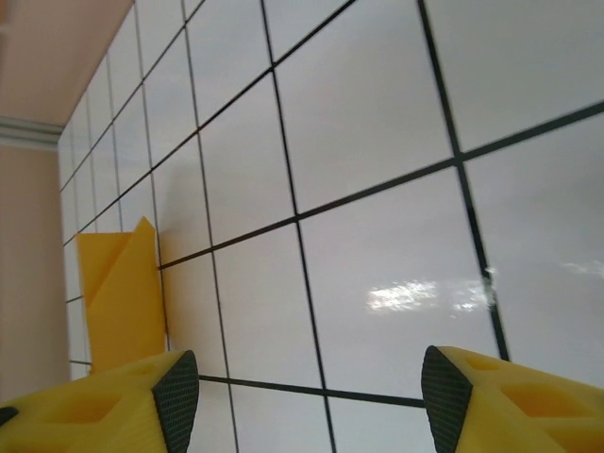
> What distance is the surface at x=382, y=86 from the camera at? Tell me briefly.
The depth is 179mm.
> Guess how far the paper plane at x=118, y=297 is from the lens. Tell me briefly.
It's roughly 312mm from the lens.
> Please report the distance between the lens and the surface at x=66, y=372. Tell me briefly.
Roughly 649mm.
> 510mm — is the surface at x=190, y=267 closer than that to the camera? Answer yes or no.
yes
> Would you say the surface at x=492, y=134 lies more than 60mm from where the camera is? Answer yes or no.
yes
